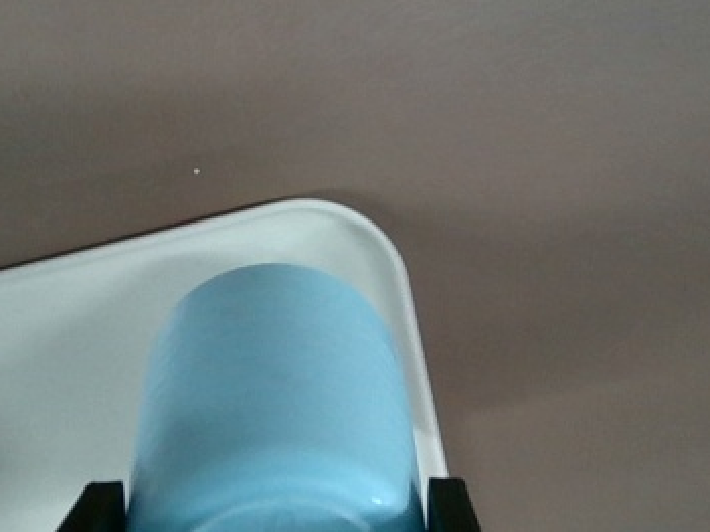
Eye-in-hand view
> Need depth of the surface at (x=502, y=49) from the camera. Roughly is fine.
0.26 meters
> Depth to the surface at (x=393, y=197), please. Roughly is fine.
0.27 meters
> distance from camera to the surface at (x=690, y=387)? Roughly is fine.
0.31 meters
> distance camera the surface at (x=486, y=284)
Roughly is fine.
0.28 meters
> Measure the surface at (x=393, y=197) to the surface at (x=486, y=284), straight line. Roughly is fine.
0.05 meters
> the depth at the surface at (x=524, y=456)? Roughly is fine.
0.31 meters
